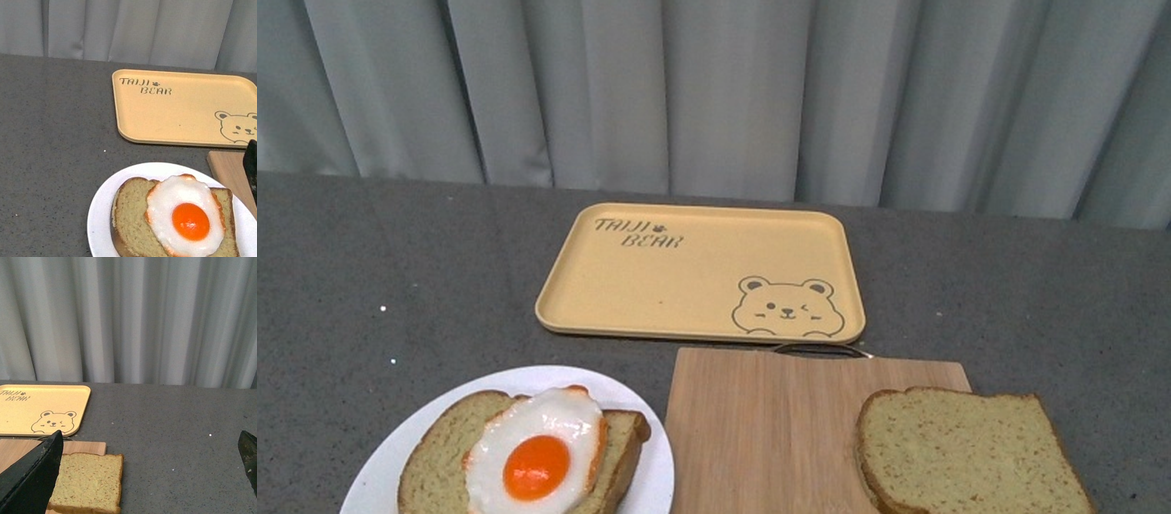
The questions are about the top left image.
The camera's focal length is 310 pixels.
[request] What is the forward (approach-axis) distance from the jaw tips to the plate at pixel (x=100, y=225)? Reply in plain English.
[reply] Along the gripper's pointing direction, the plate at pixel (x=100, y=225) lies ahead of the fingertips by 15.3 cm.
